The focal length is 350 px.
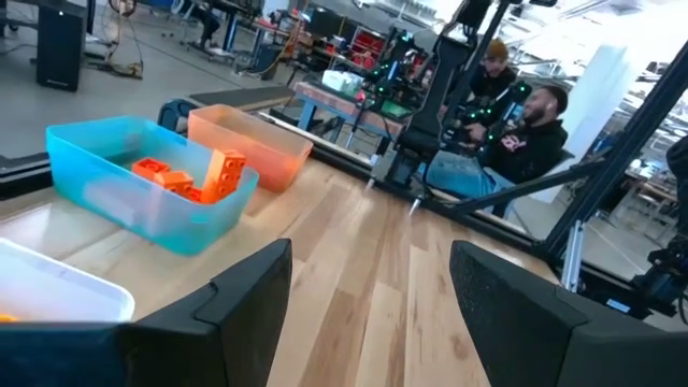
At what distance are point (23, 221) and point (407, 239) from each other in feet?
1.596

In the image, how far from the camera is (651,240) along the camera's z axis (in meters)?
4.022

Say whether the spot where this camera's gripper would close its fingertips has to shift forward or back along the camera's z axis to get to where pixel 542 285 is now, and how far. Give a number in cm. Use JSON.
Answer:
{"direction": "back", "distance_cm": 3.4}

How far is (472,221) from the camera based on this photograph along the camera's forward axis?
75.7cm

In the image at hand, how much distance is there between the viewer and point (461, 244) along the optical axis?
101 millimetres

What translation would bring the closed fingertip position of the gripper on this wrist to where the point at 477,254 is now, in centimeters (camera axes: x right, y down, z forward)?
(2.5, -0.4, -1.6)

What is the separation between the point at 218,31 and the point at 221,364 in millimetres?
5817

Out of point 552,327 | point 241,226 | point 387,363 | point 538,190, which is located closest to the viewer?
point 552,327

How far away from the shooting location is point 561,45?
3.881 meters

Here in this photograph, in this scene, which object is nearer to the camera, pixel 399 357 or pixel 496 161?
pixel 399 357

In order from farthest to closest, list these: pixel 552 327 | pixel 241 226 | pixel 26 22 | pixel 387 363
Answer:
pixel 26 22 > pixel 241 226 > pixel 387 363 > pixel 552 327

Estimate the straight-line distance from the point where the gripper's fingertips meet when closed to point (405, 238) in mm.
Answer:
492

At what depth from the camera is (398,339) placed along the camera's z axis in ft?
1.184

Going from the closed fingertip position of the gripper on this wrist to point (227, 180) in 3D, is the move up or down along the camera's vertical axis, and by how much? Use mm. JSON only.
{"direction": "up", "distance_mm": 38}

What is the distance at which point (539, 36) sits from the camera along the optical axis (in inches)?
154.62

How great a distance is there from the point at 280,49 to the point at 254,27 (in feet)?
1.762

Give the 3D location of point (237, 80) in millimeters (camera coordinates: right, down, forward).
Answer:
(-1558, -1669, 4962)

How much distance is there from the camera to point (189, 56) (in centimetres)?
519.0

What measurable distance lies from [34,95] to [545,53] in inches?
192.08

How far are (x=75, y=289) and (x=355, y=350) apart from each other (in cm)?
22.6

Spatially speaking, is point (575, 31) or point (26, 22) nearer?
point (26, 22)

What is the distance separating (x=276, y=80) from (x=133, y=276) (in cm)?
491.2

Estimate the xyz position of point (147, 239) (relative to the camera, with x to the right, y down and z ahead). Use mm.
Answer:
(-200, 43, 350)

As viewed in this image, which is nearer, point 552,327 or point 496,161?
point 552,327

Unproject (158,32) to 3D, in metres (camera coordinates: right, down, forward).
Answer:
(-2.927, -2.562, 5.388)

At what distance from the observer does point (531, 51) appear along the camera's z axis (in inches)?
156.99

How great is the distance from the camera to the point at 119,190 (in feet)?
1.087
